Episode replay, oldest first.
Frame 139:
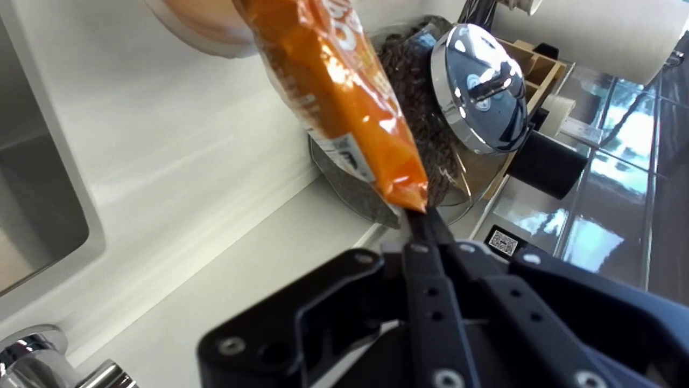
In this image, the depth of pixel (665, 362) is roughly 89 millimetres.
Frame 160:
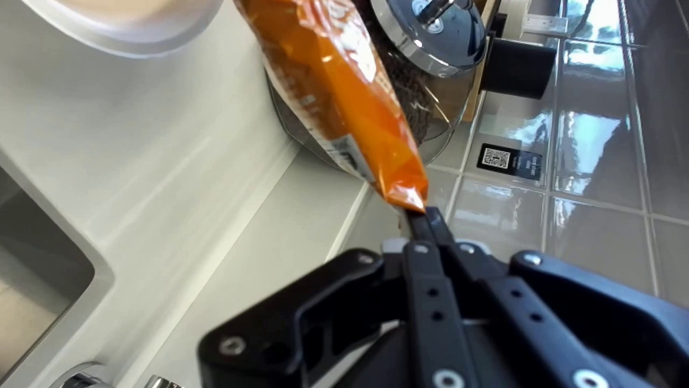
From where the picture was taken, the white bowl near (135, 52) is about 188 millimetres away.
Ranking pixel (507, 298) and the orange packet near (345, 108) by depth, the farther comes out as the orange packet near (345, 108).
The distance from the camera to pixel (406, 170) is 149 millimetres.
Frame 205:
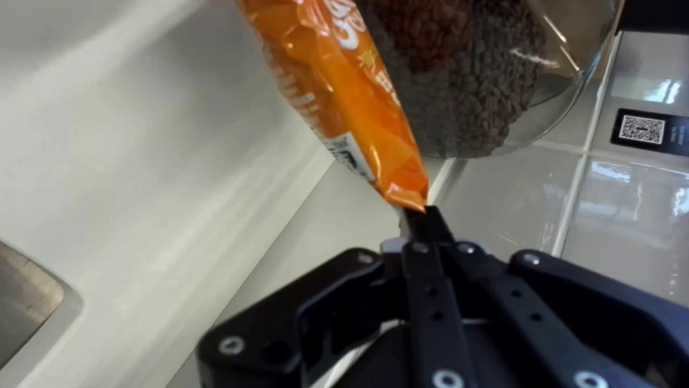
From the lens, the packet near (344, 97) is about 134 millimetres away.
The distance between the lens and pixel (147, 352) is 258 millimetres.
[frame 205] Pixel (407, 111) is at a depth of 310 millimetres.
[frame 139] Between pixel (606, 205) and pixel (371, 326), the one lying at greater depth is pixel (606, 205).
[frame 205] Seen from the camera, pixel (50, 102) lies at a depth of 173 millimetres.
